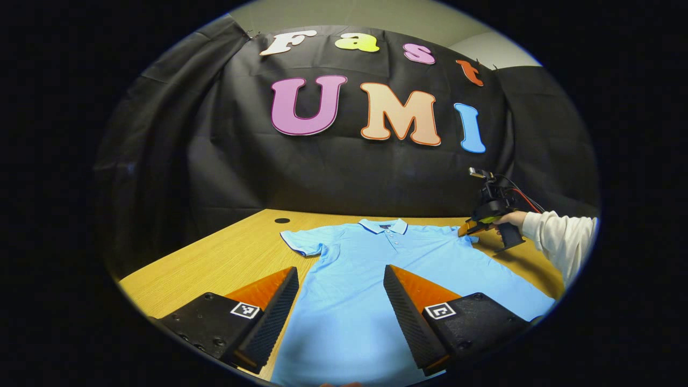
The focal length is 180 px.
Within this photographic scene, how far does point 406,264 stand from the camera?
0.974 ft

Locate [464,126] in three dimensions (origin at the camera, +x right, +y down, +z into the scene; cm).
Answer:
(56.2, -37.7, 58.3)

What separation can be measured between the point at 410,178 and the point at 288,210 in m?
0.514

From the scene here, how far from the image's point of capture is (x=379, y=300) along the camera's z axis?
19.9cm

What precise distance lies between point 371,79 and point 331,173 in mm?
514

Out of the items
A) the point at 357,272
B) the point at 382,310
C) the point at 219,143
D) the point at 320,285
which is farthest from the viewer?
the point at 219,143

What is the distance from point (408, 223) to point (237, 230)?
0.566 meters

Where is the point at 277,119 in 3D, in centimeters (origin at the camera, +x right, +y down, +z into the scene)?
(-26.9, -36.1, 59.5)

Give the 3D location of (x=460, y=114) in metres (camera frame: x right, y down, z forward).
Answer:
(0.554, -0.444, 0.577)

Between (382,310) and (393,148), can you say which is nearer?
(382,310)

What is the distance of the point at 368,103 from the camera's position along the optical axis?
0.590 metres

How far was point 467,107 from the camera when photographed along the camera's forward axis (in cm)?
56.5

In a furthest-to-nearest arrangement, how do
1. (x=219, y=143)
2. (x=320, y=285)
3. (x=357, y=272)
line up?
(x=219, y=143) > (x=357, y=272) > (x=320, y=285)

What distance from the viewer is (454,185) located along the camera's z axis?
638mm

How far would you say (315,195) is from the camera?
65.5 cm

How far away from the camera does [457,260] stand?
0.941 feet

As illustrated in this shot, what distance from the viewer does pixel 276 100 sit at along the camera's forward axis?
58.0 cm

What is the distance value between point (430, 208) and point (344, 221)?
0.369 metres

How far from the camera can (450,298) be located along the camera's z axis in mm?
76

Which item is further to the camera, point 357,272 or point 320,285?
point 357,272

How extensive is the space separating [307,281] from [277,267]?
7.1cm

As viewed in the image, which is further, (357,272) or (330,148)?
(330,148)

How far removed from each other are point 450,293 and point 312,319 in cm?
16.4
